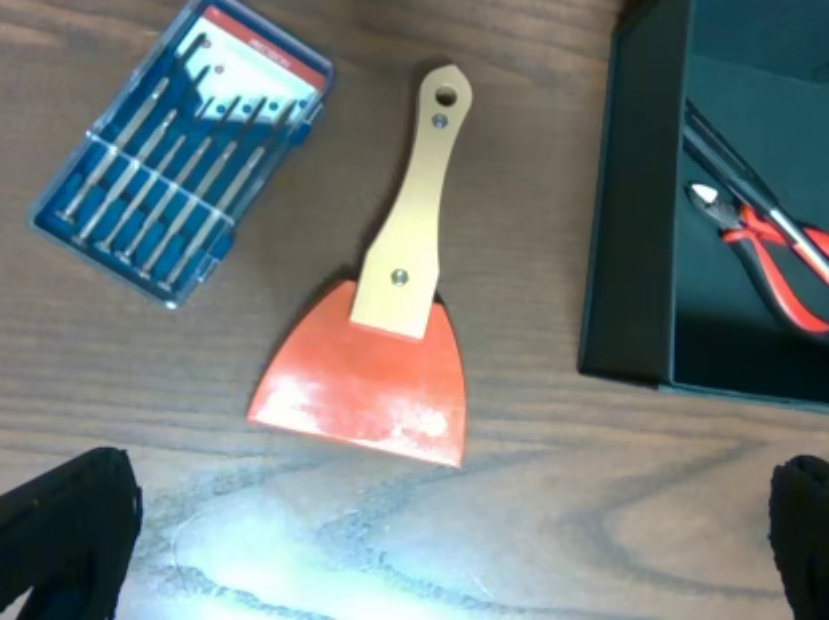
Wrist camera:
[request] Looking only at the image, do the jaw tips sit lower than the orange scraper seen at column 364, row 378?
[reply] Yes.
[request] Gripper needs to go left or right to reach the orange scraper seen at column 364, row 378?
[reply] Left.
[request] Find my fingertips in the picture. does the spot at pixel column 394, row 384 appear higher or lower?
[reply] Higher.
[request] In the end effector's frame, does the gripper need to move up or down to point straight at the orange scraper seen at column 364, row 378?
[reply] Down.
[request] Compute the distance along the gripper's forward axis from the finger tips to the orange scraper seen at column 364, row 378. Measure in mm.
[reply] ~164 mm.
